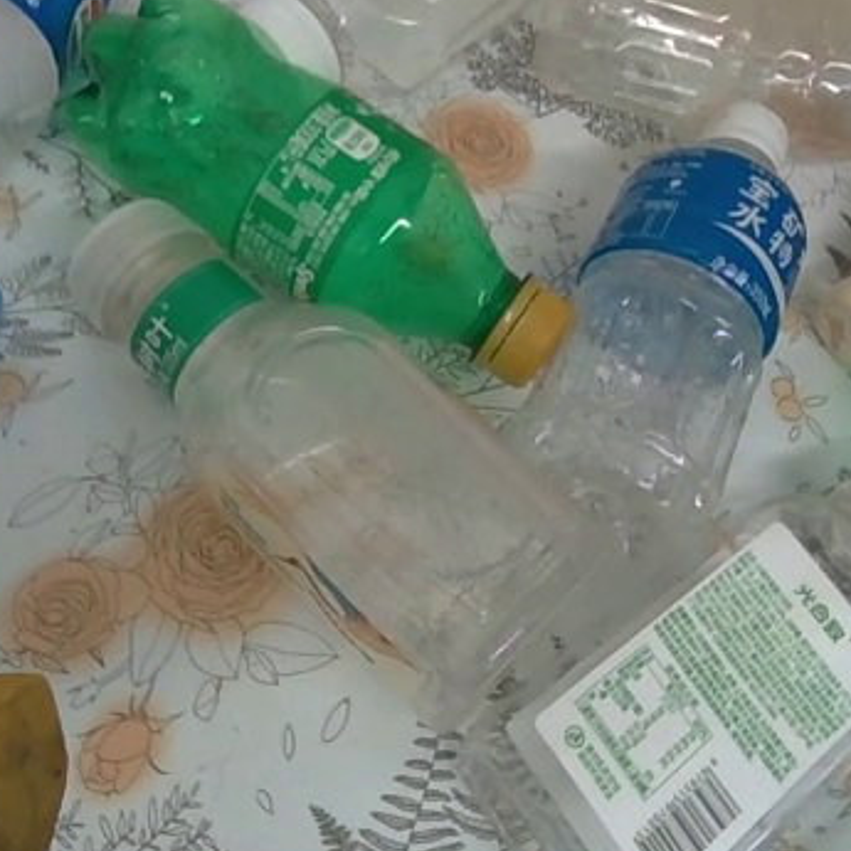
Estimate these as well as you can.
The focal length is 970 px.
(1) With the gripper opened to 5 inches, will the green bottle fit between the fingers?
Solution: yep
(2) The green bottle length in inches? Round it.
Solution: ~6 inches
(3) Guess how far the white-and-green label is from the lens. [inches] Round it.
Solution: ~10 inches
